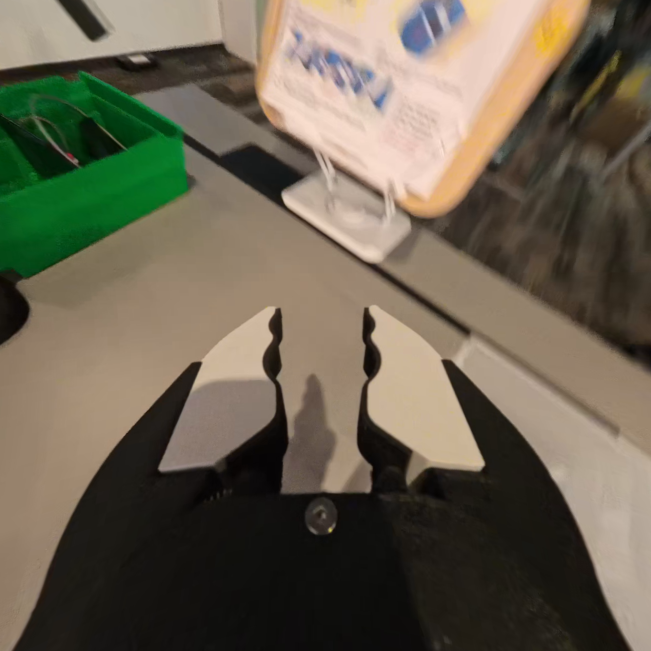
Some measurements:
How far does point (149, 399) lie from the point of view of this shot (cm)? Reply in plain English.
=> Measured from the camera, point (149, 399) is 30.3 cm away.
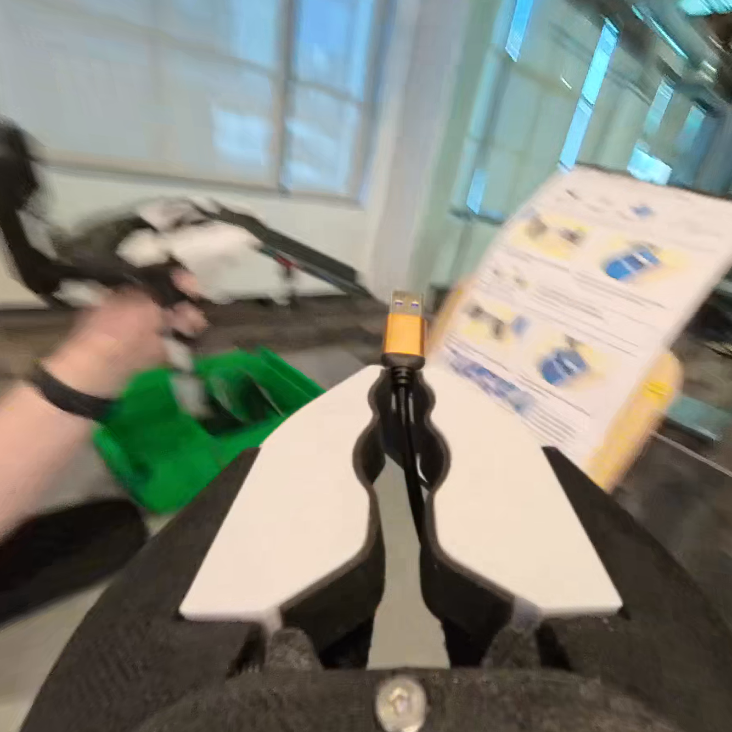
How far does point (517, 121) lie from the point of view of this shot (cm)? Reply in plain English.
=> Measured from the camera, point (517, 121) is 451.4 cm away.
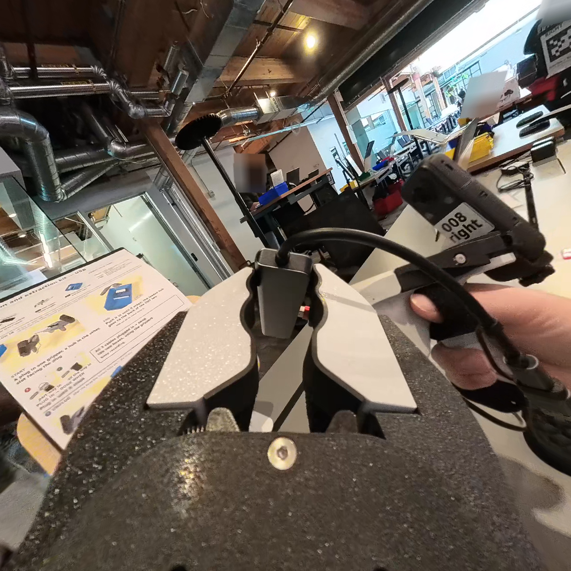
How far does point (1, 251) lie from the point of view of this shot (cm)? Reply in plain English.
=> Measured from the camera, point (1, 251) is 395.7 cm away.
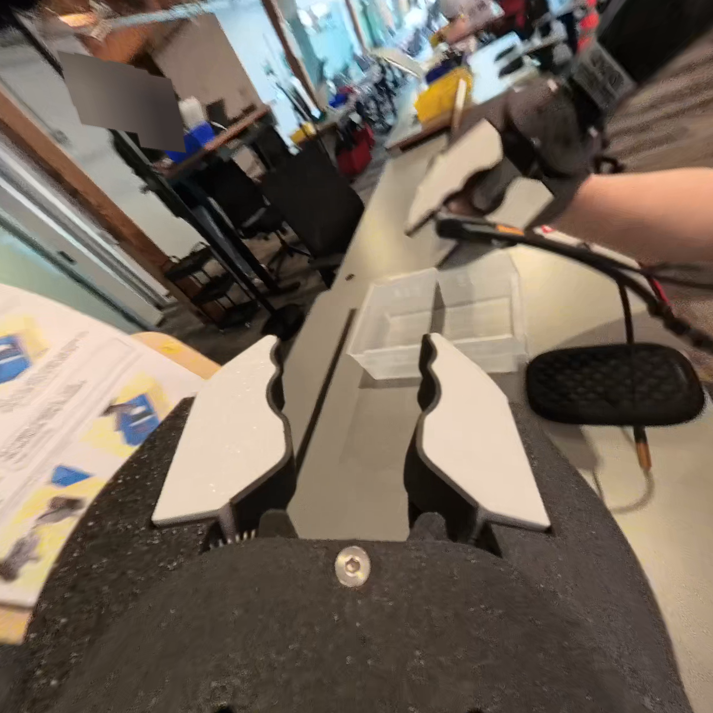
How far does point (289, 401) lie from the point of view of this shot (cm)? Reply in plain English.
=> Measured from the camera, point (289, 401) is 71.1 cm away.
